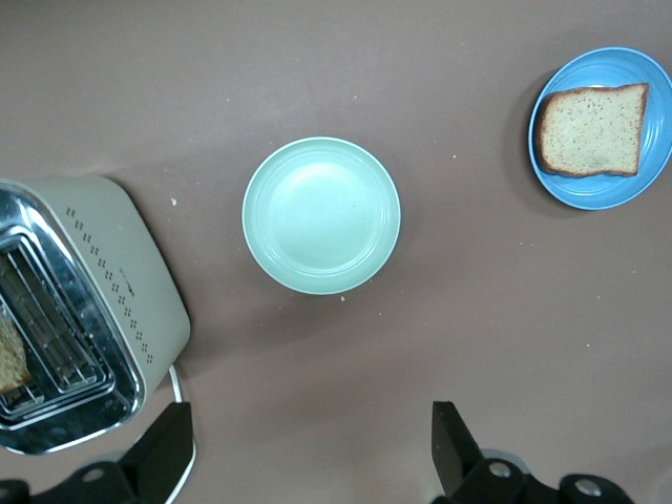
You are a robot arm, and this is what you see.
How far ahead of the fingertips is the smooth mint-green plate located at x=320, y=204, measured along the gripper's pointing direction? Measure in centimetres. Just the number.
37.1
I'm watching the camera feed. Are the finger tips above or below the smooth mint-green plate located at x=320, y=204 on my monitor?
Below
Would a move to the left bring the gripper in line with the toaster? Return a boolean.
True
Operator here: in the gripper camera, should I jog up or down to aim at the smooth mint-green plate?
up
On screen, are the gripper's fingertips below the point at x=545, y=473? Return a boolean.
False
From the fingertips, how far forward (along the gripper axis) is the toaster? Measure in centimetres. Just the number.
19.5
